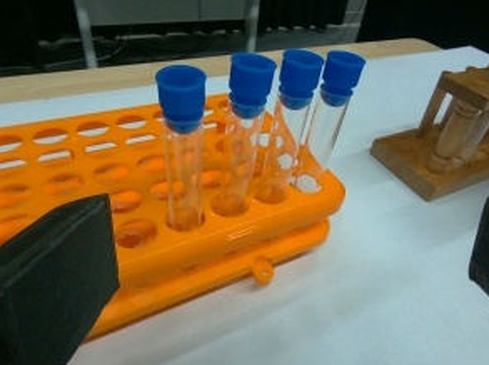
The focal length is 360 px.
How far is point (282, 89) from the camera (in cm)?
14.4
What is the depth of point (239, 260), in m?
0.184
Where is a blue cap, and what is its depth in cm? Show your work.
Position in the image: (181, 79)
Edge pixels: (181, 65), (181, 132)
Span in pixels = 132 - 65 = 67 px
Real span ≈ 2.2 cm
Depth = focal length · real span / span in pixels = 360 · 2.2 / 67 = 11.8 cm
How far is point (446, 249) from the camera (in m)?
0.237
